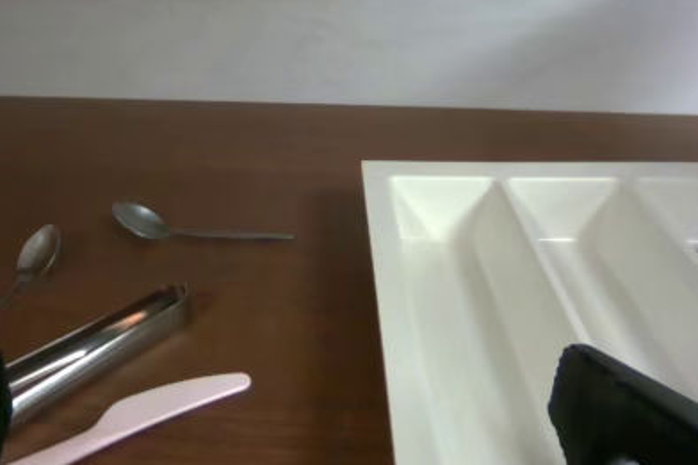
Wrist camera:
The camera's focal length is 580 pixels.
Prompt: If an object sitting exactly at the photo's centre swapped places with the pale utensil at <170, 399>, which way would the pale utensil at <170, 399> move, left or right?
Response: right

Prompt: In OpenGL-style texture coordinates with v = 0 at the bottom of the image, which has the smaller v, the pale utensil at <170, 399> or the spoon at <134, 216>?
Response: the pale utensil

